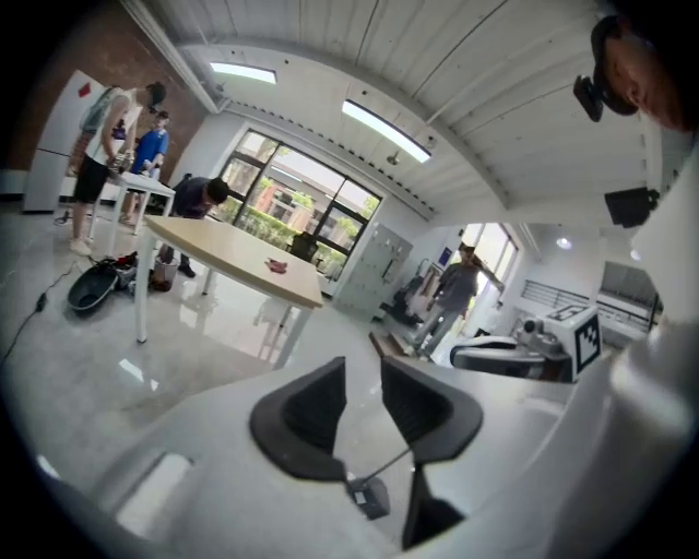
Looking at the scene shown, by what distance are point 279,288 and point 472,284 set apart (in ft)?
8.004

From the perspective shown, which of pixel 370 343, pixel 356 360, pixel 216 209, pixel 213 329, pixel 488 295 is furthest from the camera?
pixel 488 295

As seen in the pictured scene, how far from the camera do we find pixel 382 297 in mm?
3106

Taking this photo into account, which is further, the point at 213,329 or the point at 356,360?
the point at 356,360

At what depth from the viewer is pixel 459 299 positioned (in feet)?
6.918

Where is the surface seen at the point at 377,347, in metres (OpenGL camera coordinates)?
(0.314, -0.960, -2.175)

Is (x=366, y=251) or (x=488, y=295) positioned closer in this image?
(x=366, y=251)

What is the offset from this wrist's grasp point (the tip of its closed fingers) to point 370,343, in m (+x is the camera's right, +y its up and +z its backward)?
(0.225, -0.887, -2.181)

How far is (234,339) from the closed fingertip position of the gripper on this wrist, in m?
1.365

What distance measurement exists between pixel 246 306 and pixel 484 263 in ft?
19.734

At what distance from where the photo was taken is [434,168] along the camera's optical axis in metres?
2.024

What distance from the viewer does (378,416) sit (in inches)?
40.70

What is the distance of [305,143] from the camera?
8.333ft

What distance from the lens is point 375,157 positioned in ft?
8.221

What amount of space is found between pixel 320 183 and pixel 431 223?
8.304ft

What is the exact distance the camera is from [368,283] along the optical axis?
2980mm

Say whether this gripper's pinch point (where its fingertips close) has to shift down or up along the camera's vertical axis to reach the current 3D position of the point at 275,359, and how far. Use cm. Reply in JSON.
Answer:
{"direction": "down", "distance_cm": 56.4}

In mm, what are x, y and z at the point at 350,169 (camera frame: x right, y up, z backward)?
(-91, 2116, -2831)

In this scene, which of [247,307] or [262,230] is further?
[262,230]

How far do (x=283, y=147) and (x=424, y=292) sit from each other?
429.4 cm

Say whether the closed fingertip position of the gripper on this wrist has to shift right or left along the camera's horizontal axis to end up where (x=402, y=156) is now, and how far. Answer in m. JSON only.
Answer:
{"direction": "right", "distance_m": 0.731}

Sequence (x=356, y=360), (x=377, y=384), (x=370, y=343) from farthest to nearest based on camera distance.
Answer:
(x=370, y=343), (x=356, y=360), (x=377, y=384)

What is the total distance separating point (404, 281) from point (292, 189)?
3067 mm

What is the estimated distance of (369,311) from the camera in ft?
10.238

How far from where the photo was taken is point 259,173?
2.708 metres

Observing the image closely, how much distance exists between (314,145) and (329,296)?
2989 millimetres

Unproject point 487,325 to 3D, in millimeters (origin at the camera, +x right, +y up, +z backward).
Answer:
(4292, -1521, -4355)
